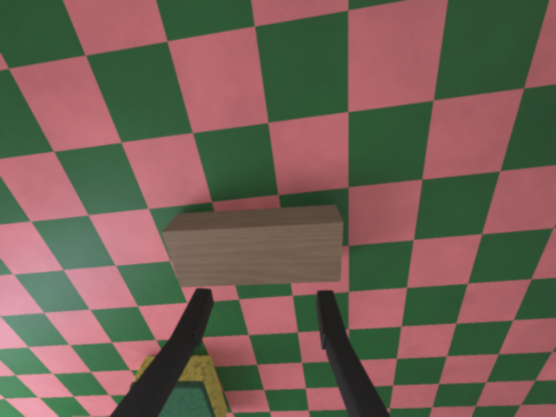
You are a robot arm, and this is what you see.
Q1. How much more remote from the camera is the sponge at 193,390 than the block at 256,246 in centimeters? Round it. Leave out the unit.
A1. 6

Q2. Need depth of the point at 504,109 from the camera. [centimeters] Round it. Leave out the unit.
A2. 13

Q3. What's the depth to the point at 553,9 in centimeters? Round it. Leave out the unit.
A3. 11

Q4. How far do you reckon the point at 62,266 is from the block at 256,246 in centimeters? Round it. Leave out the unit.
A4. 16

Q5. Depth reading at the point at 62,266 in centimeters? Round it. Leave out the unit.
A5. 19

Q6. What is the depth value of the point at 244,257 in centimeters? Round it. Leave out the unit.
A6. 15

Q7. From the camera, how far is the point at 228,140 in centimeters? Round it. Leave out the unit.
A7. 14

